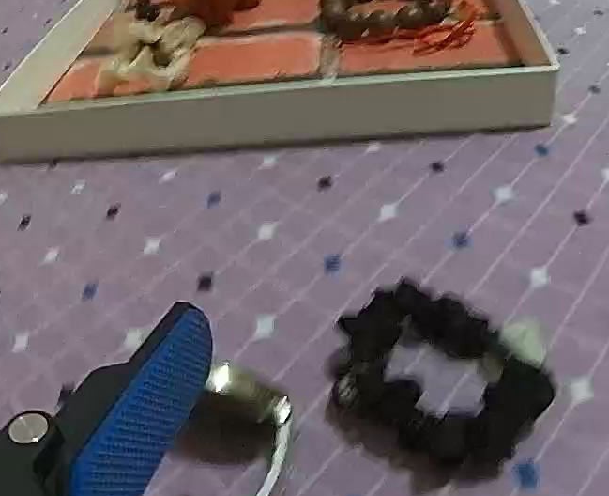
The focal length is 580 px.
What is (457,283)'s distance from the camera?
217mm

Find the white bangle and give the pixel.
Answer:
(233, 487)

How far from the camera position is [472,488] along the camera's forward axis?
0.163 m

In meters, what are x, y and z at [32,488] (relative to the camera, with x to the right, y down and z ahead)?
(-0.038, 0.033, 0.068)

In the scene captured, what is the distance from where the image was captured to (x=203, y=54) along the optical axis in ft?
1.266

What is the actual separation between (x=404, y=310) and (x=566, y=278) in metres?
0.070

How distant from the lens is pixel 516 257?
0.720 feet

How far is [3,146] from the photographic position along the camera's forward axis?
31.9 cm

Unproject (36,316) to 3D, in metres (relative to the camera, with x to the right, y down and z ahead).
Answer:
(-0.120, 0.034, 0.238)

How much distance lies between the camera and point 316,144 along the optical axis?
0.963 ft

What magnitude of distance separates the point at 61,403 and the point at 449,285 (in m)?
0.158

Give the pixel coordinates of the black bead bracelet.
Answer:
(444, 393)

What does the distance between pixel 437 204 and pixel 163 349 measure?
0.569 feet

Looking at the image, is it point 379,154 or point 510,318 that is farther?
point 379,154

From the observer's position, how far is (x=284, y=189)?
27.3cm

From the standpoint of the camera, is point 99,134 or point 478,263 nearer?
point 478,263

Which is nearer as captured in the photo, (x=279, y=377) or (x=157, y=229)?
(x=279, y=377)

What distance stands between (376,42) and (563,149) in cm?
15.5

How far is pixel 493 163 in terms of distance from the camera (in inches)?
10.32
